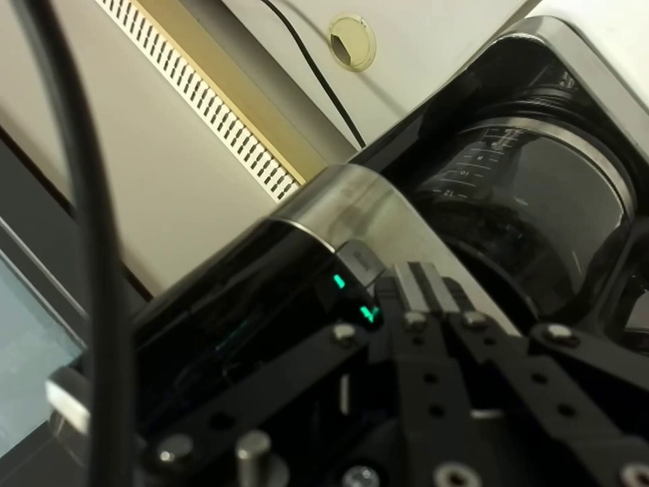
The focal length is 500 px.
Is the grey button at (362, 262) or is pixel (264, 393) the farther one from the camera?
the grey button at (362, 262)

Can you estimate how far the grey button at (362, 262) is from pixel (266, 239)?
3.4 centimetres

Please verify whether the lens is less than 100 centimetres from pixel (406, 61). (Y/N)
Y

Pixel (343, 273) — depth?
16.5 centimetres

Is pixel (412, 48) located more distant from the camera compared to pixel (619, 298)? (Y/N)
Y

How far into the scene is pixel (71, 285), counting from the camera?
49.8 centimetres

